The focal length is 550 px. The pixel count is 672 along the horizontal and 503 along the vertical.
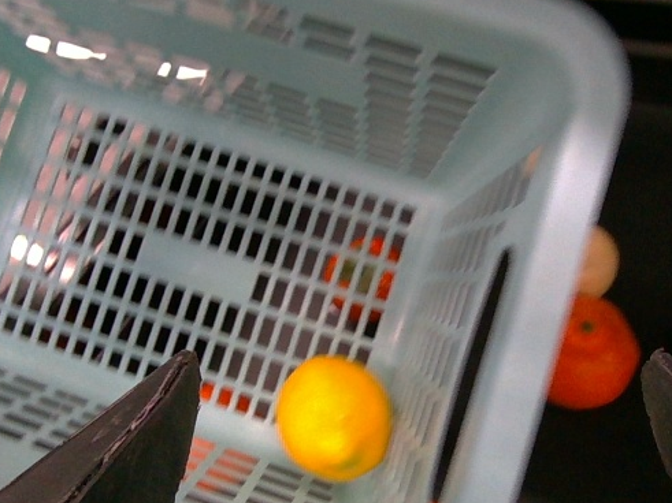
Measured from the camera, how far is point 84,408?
1.209 feet

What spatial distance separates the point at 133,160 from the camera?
0.403 meters

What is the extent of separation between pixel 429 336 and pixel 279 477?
141mm

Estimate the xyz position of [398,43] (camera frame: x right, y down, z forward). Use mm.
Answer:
(26, -86, 222)

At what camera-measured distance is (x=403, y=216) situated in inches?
15.29

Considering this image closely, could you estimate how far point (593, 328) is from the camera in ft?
1.392

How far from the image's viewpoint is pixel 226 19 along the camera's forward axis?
25.0cm

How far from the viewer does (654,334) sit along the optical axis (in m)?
0.493

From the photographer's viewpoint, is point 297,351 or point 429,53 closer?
point 429,53

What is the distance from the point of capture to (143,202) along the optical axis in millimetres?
404

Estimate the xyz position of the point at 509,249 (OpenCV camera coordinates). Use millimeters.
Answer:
(69, -1, 211)

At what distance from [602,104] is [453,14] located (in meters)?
0.062

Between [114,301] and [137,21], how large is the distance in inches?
8.02

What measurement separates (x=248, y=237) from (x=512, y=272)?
0.235 metres

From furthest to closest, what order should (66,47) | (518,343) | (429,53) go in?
(66,47)
(429,53)
(518,343)

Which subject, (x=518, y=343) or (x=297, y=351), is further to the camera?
(x=297, y=351)

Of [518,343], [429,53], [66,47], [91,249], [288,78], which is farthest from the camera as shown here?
[91,249]

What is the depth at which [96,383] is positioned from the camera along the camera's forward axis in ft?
1.275

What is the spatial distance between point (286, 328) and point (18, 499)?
337 millimetres

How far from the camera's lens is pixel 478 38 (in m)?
0.202

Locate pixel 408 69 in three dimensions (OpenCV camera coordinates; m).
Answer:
(0.032, -0.081, 0.238)

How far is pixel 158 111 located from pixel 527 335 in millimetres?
317
